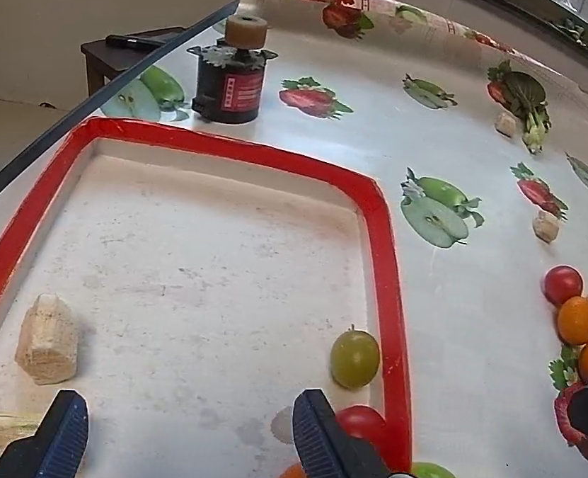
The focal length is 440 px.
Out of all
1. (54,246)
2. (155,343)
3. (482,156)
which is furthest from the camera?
(482,156)

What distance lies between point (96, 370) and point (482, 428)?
0.693 ft

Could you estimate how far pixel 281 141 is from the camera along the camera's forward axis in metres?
0.37

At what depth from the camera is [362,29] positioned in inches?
23.24

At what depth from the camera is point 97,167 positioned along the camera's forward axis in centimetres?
27.3

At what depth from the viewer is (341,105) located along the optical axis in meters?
0.44

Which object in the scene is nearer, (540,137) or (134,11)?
(540,137)

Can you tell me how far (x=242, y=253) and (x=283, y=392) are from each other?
8.7cm

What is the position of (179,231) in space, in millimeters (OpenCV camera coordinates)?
(-67, -5, 252)

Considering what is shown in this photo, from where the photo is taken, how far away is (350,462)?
0.281 feet

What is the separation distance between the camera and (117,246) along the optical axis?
9.14 inches

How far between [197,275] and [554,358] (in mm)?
257

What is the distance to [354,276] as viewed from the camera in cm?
26.9

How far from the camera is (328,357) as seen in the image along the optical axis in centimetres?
22.2

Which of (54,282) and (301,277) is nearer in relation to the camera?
(54,282)

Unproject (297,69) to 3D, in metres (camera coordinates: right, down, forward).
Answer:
(0.012, -0.197, 0.487)

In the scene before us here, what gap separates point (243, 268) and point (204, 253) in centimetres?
2.4

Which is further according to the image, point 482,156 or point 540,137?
point 540,137

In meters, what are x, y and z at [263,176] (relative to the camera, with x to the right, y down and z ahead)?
(-0.020, -0.043, 0.298)

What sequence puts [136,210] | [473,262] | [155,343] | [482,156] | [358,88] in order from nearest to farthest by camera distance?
[155,343] < [136,210] < [473,262] < [482,156] < [358,88]

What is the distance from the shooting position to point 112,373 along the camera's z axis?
182 millimetres

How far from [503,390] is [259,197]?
0.669ft

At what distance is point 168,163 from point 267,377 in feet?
0.54
